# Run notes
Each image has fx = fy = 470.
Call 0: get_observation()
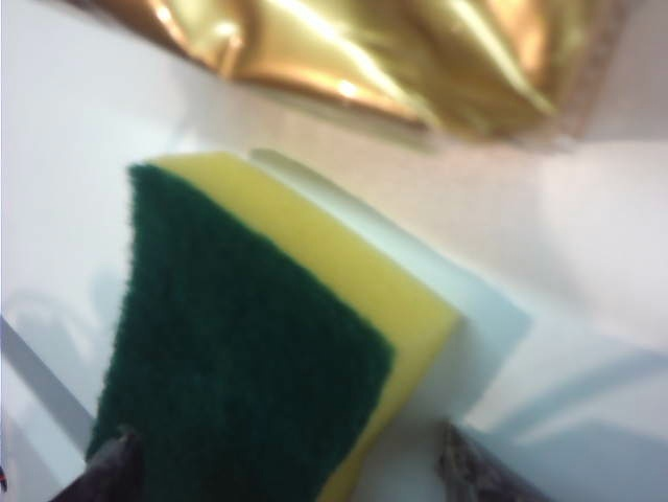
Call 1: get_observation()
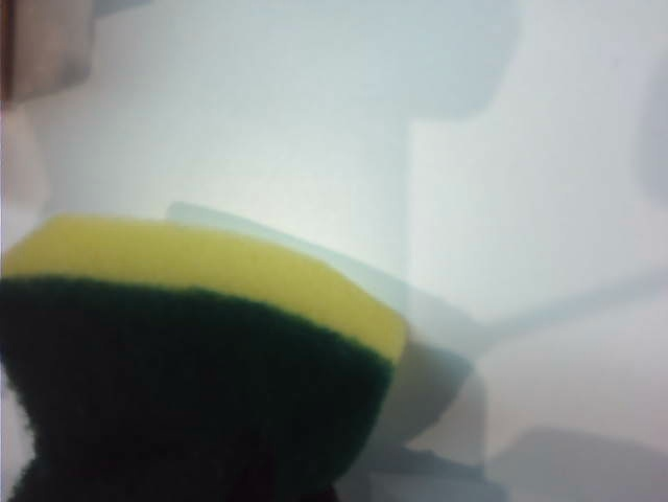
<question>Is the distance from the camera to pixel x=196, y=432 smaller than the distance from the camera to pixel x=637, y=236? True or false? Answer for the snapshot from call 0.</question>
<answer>False.</answer>
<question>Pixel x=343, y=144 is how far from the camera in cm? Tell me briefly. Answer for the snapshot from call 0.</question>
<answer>Estimated at 10.5 centimeters.</answer>
